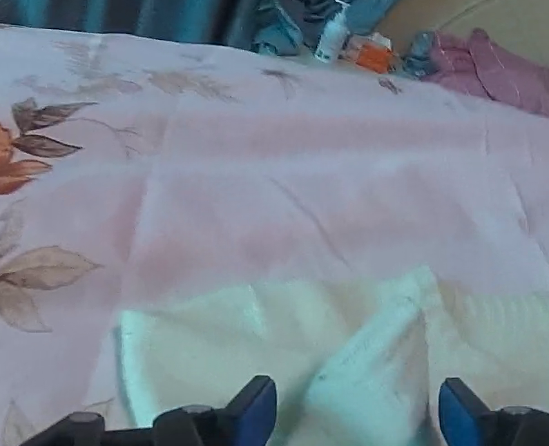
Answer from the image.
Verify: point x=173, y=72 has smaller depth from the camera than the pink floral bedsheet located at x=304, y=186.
no
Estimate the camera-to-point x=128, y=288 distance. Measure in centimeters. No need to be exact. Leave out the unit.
19
